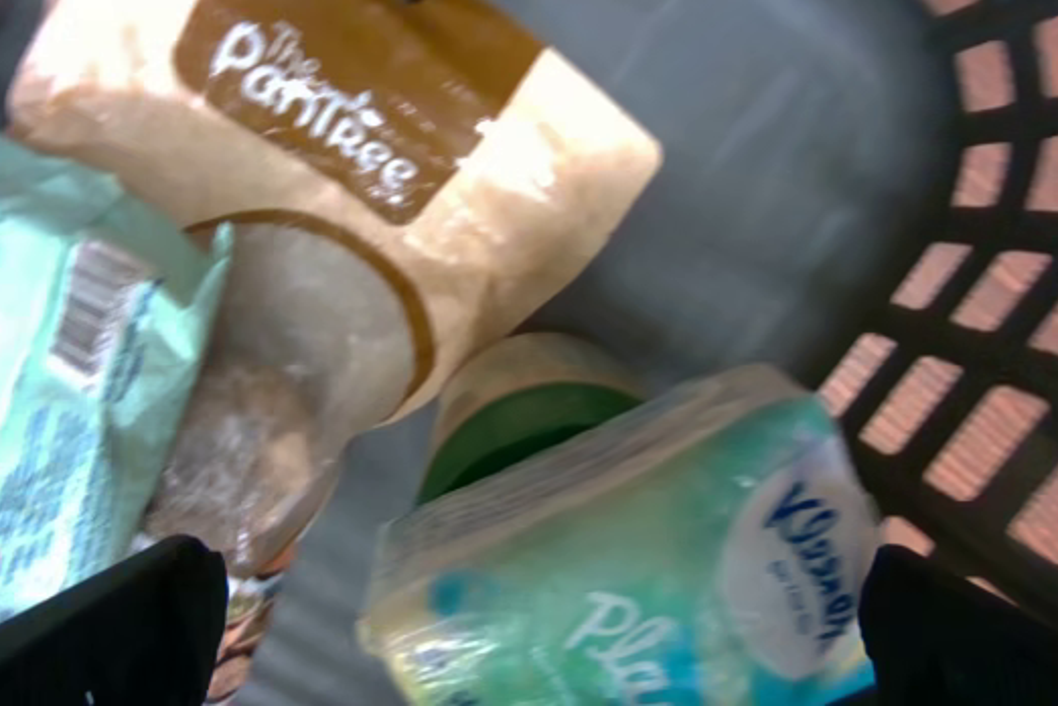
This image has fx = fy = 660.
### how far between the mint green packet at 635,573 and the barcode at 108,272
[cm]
Roughly 11.4 cm.

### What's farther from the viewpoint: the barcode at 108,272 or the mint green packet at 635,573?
The barcode.

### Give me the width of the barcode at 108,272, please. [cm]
Roughly 1.3 cm.

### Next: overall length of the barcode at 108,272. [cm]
Roughly 2.6 cm.

